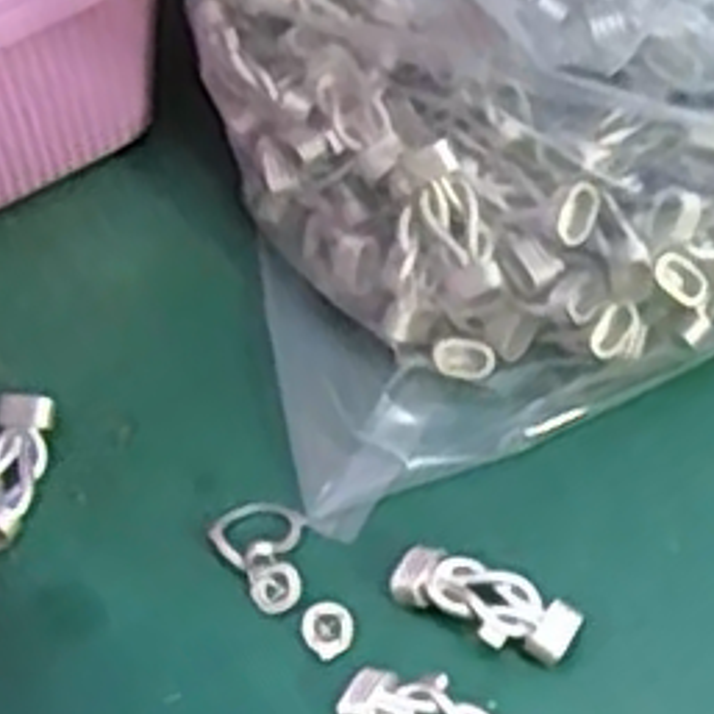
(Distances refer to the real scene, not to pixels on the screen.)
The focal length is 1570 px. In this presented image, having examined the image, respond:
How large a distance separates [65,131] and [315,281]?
9.0 centimetres

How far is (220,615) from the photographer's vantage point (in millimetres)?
380

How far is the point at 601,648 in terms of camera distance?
1.182ft

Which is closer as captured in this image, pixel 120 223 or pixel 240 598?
pixel 240 598

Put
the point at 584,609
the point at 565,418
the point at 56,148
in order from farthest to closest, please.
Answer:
the point at 56,148 > the point at 565,418 > the point at 584,609

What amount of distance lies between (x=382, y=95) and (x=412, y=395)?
0.264 feet

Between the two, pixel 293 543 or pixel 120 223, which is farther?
pixel 120 223

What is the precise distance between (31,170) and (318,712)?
7.80 inches

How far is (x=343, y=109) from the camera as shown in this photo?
424 millimetres

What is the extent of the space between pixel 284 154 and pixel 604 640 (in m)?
0.156

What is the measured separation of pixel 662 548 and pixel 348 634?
0.079m

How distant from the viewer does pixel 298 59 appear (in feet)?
1.434

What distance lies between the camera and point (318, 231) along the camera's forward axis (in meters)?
0.443

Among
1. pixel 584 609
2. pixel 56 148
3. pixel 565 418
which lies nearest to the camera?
pixel 584 609

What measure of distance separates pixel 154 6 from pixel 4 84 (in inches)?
2.22

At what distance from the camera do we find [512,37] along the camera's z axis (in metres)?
0.379

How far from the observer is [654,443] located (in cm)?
40.0

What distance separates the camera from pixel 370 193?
1.389 ft

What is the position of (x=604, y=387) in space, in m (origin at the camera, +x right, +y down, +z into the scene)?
(0.065, 0.008, 0.412)

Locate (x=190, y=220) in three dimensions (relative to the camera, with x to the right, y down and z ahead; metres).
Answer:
(-0.049, -0.040, 0.479)

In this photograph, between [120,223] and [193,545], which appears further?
[120,223]

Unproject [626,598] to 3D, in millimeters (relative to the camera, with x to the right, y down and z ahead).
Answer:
(64, 58, 369)

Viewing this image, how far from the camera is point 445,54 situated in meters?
0.398
